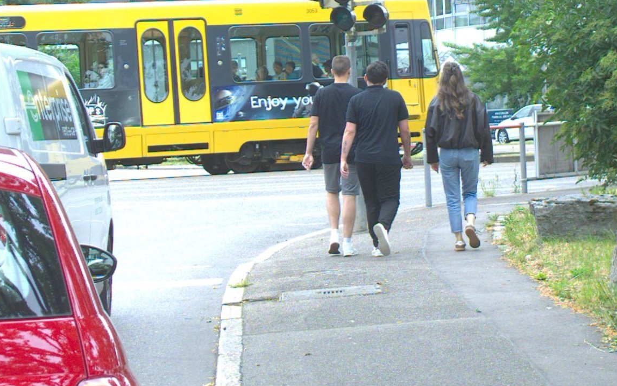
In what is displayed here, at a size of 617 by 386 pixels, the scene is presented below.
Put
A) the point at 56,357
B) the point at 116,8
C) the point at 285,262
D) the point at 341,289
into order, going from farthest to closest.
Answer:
the point at 116,8 > the point at 285,262 > the point at 341,289 > the point at 56,357

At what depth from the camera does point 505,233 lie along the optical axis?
58.4 feet

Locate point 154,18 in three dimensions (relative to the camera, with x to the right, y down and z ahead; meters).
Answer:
(-2.96, -3.35, 35.42)

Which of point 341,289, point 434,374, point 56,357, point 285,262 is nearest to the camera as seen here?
point 56,357

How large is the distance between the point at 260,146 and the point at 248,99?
39.6 inches

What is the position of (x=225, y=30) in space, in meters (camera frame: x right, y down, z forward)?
(-1.63, -3.16, 35.97)

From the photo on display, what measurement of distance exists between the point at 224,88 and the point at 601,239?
20833 millimetres

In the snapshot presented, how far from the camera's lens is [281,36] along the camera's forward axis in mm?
38762

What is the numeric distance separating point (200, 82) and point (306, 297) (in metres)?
22.3

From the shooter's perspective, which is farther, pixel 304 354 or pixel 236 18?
pixel 236 18

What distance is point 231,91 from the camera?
35.9 meters

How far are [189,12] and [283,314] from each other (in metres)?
23.4

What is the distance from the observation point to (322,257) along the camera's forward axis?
17596 mm

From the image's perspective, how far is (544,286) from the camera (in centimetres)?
1351

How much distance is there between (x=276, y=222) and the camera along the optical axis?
904 inches

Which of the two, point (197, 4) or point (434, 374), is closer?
point (434, 374)

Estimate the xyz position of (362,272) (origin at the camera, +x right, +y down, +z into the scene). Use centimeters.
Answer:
(44, 65, 1514)

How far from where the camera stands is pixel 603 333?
35.6 ft

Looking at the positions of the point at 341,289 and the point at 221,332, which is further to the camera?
the point at 341,289

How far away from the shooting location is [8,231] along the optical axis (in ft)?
14.5

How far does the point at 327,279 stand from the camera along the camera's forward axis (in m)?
14.7

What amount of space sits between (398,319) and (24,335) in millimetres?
8134

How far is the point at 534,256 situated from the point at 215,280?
2976 mm
